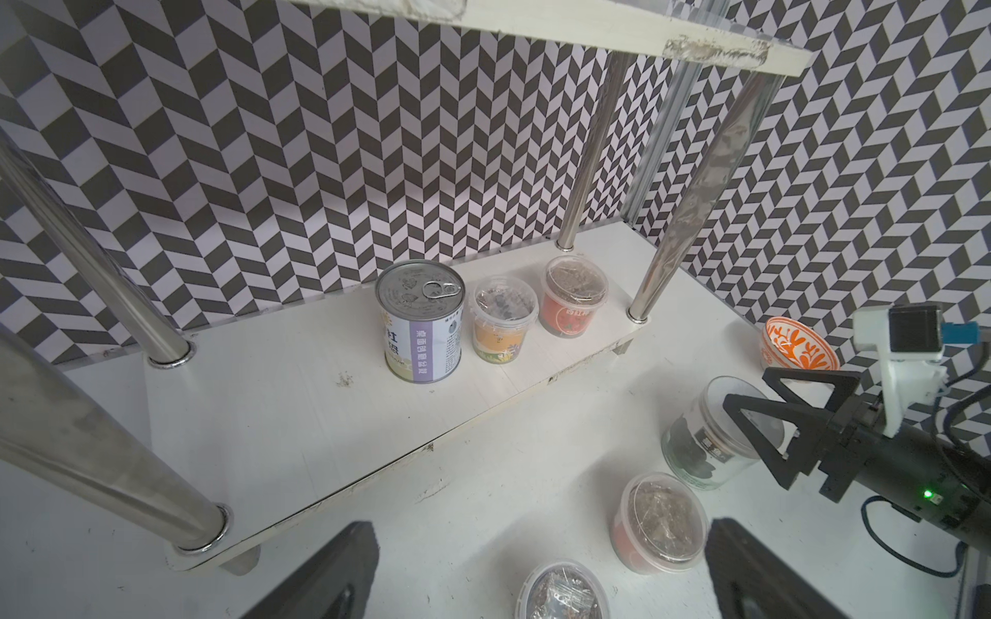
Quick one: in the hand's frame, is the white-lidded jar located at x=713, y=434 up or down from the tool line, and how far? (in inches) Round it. 6 in down
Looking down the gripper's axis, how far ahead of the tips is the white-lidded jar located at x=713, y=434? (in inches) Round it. 8 in
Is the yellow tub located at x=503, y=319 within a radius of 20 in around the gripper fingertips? Yep
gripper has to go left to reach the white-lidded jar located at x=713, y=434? Nope
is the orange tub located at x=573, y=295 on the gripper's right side Yep
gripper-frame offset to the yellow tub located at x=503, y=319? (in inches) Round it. 1 in to the left; 2 in down; 9 in forward
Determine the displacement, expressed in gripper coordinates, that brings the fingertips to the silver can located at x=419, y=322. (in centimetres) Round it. 9 cm to the left; 3 cm down; 19 cm forward
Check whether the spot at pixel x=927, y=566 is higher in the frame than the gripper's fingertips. Nope
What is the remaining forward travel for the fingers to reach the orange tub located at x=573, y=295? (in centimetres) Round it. 29 cm
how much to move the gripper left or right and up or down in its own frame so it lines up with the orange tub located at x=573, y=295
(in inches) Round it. 2 in to the right; 2 in down
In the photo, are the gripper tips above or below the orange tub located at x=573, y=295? Below
